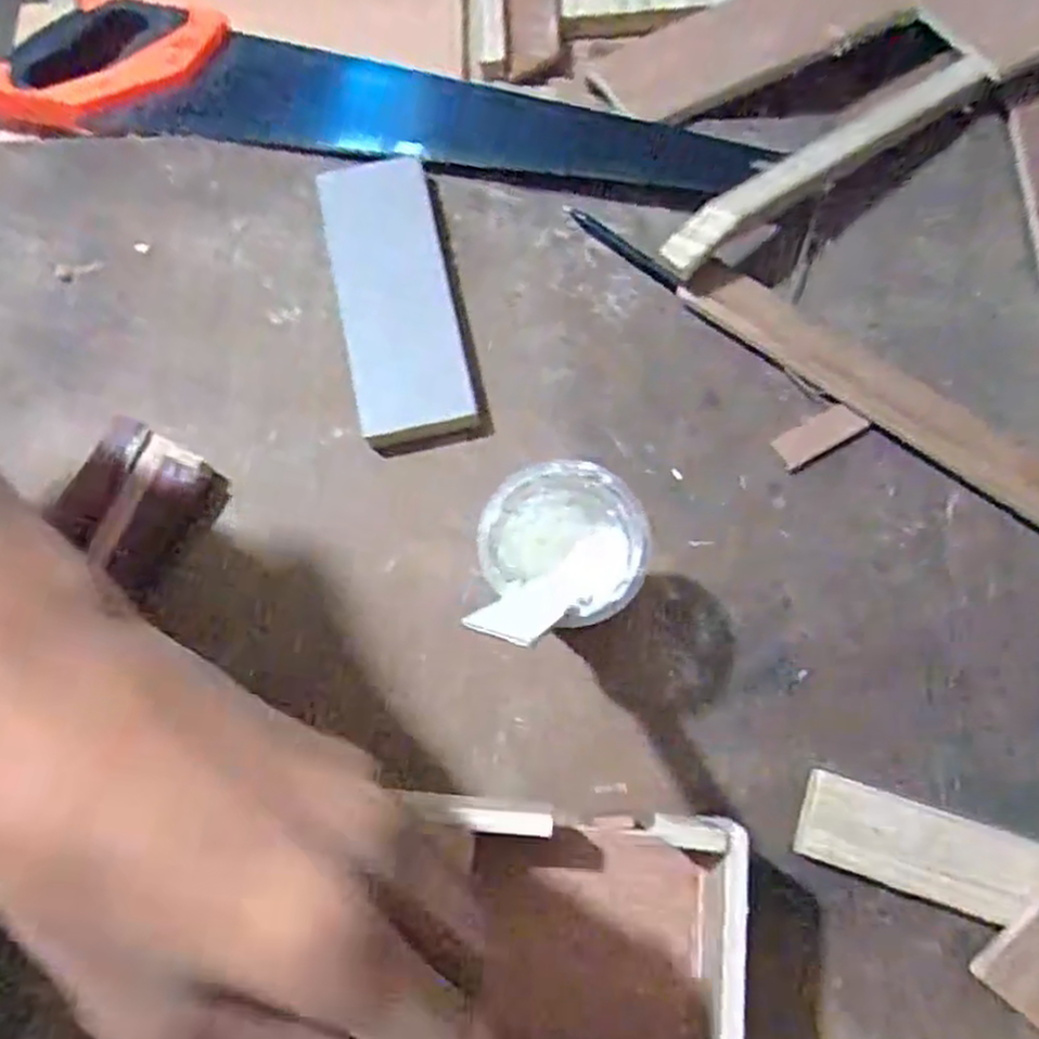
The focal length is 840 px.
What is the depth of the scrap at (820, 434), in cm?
45.5
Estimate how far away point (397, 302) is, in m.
0.464
